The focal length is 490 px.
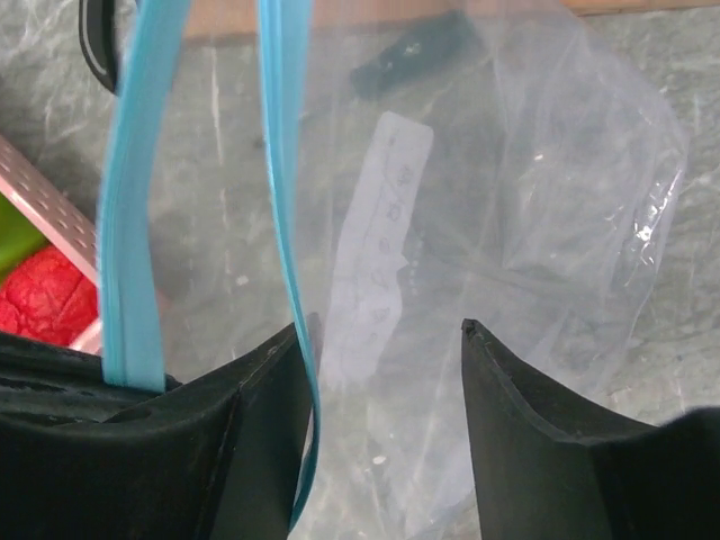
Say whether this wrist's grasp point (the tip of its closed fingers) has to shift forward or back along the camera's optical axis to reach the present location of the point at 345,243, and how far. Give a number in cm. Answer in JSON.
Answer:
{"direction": "forward", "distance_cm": 16.8}

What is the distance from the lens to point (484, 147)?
31.7cm

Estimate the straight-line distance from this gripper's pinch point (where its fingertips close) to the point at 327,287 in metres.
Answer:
0.17

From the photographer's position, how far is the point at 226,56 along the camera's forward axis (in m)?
0.33

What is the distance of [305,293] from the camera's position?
1.039 feet

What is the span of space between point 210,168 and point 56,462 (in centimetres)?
30.0

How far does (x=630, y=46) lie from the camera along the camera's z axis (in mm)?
317

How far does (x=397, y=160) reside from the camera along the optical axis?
0.32 meters

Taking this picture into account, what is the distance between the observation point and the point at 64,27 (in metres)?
0.34

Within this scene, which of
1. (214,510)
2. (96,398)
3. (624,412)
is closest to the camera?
(214,510)

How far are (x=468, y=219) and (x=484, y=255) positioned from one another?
1.01 inches

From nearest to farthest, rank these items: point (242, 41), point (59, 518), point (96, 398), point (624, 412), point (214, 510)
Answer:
point (59, 518) < point (214, 510) < point (96, 398) < point (624, 412) < point (242, 41)

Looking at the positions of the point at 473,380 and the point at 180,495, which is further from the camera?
the point at 473,380

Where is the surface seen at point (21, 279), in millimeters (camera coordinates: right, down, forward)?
(-170, 5, 262)

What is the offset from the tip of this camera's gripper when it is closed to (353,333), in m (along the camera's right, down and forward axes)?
(-0.012, 0.022, 0.164)

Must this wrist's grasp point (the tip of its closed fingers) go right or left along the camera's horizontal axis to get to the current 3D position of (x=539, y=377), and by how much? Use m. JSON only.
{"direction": "right", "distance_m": 0.027}

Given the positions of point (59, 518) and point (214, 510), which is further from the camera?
point (214, 510)

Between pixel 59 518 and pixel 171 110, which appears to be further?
pixel 171 110

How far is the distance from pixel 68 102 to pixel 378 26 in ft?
0.69

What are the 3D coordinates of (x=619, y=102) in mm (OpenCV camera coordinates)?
(176, -114, 314)

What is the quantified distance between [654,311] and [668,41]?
0.615 ft

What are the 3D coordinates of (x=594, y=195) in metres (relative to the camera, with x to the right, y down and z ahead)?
(0.156, -0.050, 0.311)

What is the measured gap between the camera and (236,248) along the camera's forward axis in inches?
12.65

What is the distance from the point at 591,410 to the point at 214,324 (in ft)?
0.90

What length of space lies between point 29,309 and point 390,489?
22.2 centimetres

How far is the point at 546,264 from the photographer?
30.9 cm

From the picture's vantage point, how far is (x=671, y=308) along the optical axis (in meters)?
0.30
